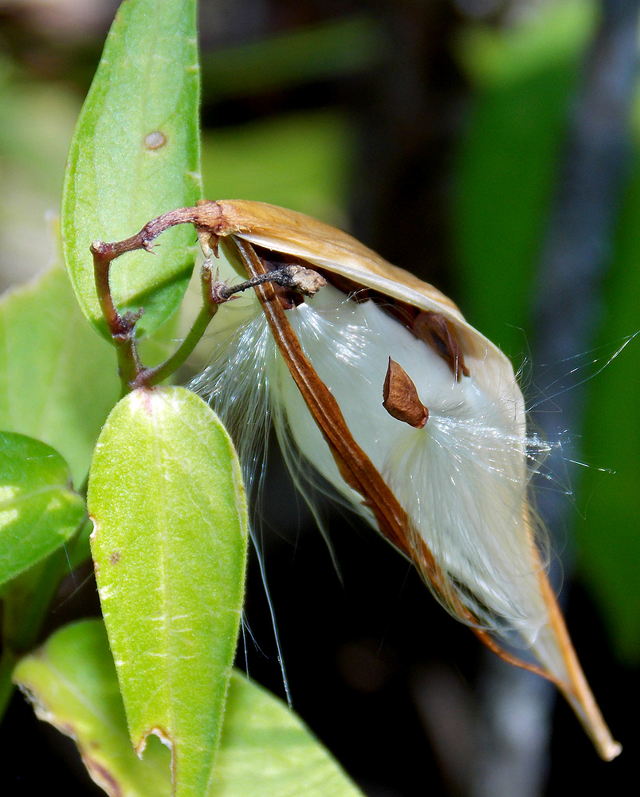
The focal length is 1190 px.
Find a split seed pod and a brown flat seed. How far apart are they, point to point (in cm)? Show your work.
Split seed pod: pixel (401, 424), depth ≈ 9.8 cm
Brown flat seed: pixel (402, 397), depth ≈ 9.1 cm
Gap across the image ≈ 0.2 cm
Depth gap = 9.8 − 9.1 = 0.7 cm
Total distance = √(gap across the image² + depth gap²) = √(0.2² + 0.7²) = 0.7 cm
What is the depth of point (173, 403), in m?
0.09
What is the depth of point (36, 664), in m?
0.11
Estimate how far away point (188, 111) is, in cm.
9.5
